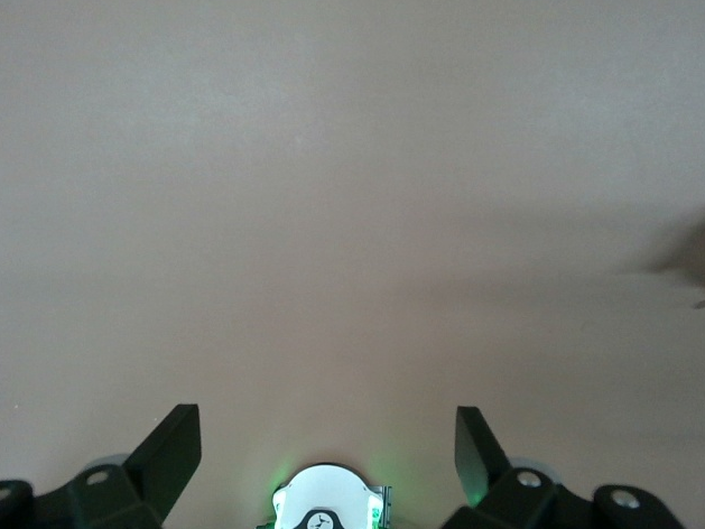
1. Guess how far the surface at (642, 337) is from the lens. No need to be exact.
Roughly 617 mm from the viewpoint.
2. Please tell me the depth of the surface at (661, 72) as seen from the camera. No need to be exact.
531 mm from the camera.
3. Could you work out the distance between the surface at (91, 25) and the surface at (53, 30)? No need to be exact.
~51 mm
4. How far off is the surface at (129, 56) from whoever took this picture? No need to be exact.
I'd estimate 563 mm.
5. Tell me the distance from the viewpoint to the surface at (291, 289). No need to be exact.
The camera is 631 mm from the surface at (291, 289).
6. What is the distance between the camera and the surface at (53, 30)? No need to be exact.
Somewhere near 561 mm.
